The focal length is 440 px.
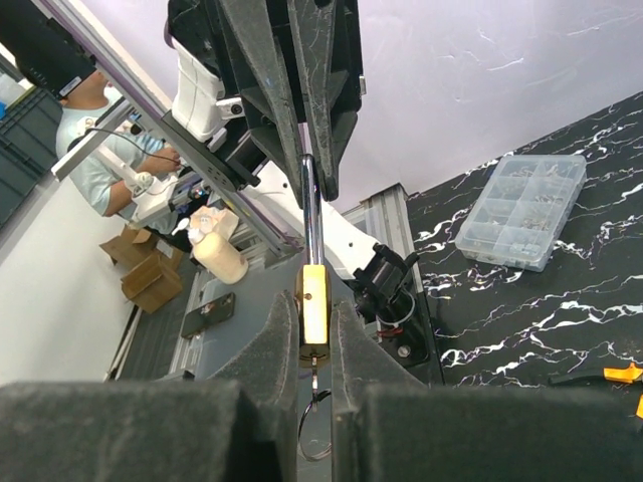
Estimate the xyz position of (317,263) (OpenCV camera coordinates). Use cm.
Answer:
(-0.1, 0.8, 14.9)

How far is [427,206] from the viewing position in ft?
2.761

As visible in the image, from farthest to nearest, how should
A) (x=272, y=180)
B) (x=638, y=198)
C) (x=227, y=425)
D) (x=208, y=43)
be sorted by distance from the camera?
(x=638, y=198)
(x=272, y=180)
(x=208, y=43)
(x=227, y=425)

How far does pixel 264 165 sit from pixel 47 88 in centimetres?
58.9

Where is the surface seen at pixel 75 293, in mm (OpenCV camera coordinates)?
(-1361, 292, 2403)

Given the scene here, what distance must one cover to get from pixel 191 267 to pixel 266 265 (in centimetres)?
175.5

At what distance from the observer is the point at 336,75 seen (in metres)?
0.208

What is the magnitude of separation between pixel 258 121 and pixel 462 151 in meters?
0.724

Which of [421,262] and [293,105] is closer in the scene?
[293,105]

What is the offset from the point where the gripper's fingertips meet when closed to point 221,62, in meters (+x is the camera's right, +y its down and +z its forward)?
(-0.045, -0.111, 0.077)

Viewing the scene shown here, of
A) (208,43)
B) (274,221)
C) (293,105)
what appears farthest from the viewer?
(274,221)

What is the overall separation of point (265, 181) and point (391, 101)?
1.178ft

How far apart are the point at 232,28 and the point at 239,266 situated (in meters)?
0.872

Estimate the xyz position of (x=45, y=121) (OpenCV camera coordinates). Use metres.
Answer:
(-1.666, -0.725, 2.624)

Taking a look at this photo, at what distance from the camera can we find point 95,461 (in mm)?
30

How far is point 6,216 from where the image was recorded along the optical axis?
2.203 meters

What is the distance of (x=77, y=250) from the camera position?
251.4cm

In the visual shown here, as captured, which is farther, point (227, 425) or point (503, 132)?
point (503, 132)

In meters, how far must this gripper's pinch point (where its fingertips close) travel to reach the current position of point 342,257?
0.441

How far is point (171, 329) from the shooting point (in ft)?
7.775

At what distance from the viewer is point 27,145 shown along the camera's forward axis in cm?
245.9

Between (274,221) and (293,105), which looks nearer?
(293,105)

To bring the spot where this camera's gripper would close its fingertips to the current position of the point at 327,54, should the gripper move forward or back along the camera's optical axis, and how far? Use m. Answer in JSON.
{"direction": "forward", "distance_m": 0.025}

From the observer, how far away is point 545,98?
2.579 feet

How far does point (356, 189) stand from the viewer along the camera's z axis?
36.93 inches

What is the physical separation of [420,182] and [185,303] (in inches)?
75.45

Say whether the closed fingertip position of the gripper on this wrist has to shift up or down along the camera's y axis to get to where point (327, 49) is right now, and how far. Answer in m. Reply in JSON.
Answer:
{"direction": "up", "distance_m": 0.096}
